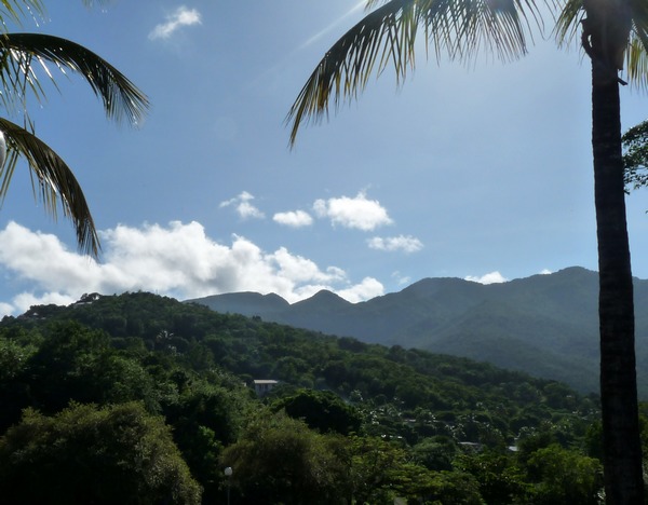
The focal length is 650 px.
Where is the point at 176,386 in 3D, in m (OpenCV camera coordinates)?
(-8.37, 7.63, 36.94)

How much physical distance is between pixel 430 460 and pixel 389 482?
1912cm

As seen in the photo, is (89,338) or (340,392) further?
(340,392)

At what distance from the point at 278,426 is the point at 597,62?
70.9ft

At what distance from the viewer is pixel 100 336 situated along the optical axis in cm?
3728

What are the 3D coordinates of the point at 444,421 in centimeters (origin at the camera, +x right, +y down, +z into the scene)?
(1224, 1718, 6612)

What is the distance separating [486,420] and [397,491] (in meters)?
45.3

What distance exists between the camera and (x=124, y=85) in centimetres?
409

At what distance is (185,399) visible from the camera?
1347 inches

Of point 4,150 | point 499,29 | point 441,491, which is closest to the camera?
point 4,150

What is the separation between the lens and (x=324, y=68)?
407 cm

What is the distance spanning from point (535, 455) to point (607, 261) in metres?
30.0

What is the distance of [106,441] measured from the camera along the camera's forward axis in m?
20.7

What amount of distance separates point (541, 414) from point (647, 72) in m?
74.4

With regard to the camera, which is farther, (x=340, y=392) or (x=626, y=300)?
(x=340, y=392)

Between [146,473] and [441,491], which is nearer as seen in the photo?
[146,473]

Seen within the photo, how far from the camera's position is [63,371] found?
30.7m

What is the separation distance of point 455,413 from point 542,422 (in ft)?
30.8

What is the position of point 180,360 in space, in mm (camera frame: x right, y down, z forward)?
(-13835, 10493, 62906)

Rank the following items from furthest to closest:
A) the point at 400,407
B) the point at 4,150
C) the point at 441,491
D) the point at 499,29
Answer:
the point at 400,407
the point at 441,491
the point at 499,29
the point at 4,150

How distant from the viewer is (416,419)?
64.4 meters

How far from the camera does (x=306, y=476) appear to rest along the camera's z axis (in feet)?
70.3

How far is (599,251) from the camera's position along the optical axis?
363 centimetres
